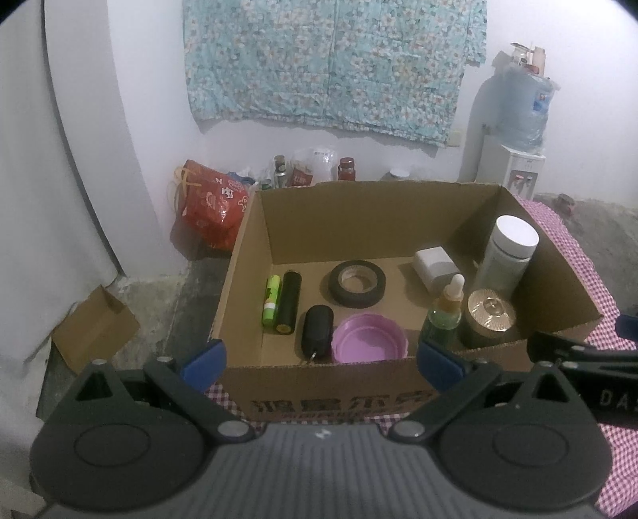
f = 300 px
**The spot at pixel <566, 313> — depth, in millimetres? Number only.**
206

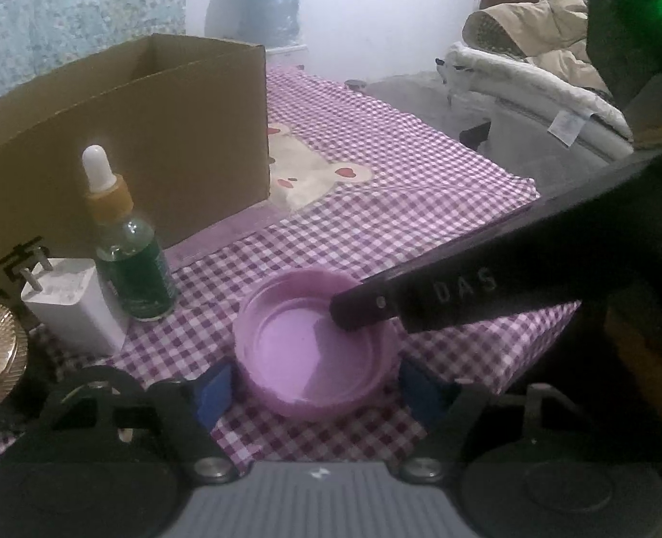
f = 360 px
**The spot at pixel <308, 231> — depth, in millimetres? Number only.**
251

